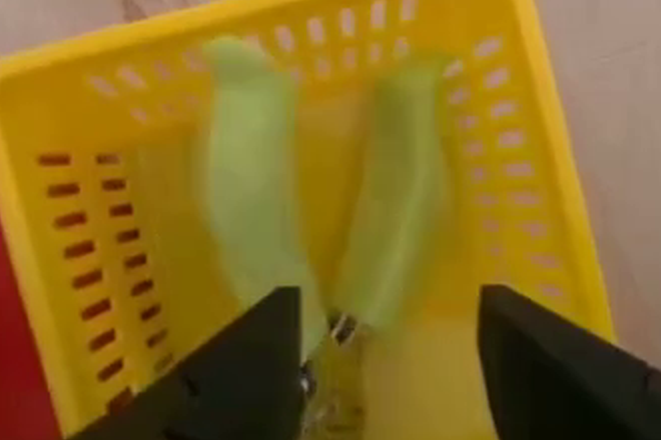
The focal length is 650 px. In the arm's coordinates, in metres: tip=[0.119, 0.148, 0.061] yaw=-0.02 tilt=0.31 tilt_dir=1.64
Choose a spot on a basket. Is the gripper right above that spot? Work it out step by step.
Basket: at (91, 105)
Where the gripper would land: (384, 270)
Error right in the picture ≈ -0.063 m
Error up in the picture ≈ 0.038 m
Picture right, in the arm's axes = (cos(yaw), sin(yaw)) = (cos(-0.02), sin(-0.02)) = (1.000, -0.020)
Picture up, in the arm's axes = (-sin(yaw), cos(yaw)) = (0.020, 1.000)
Move = error right × picture right + error up × picture up = -0.063 × (1.000, -0.020) + 0.038 × (0.020, 1.000) = (-0.062, 0.039) m
New position = tip + move = (0.119, 0.148) + (-0.062, 0.039) = (0.057, 0.187) m
Length of the move = √((-0.062)² + 0.039²) = 0.073 m
Lined up (within 0.02 m)? 0.073 ≥ 0.02, so no
